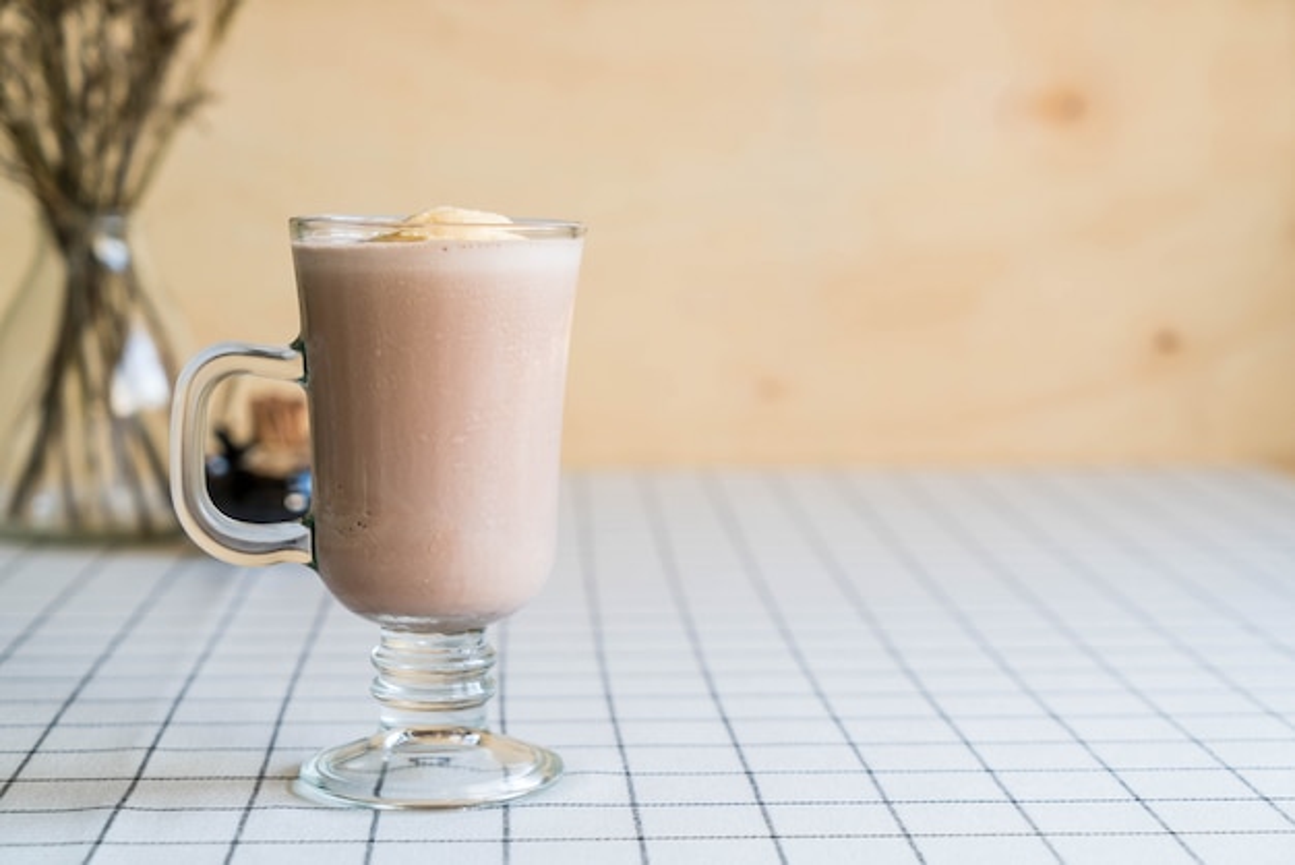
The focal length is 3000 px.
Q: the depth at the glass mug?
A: 748 mm.
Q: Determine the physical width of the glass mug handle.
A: 39 mm.
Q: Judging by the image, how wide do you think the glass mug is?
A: 97 mm.
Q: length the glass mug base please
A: 67 mm.
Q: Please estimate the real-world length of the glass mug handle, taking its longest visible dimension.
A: 56 mm.
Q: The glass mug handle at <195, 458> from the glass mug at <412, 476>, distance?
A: 63 mm.
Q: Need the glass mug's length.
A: 146 mm.
